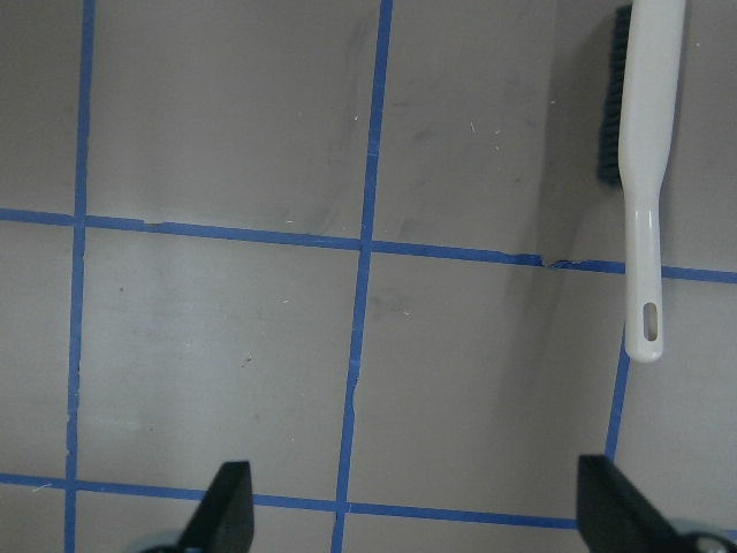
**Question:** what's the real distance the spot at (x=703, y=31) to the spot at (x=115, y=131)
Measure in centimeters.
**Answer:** 49.3

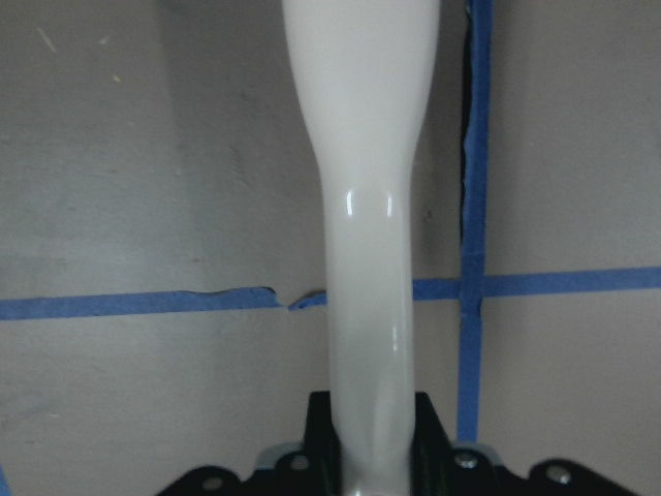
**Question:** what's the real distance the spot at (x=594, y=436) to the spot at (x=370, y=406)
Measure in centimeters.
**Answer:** 16.6

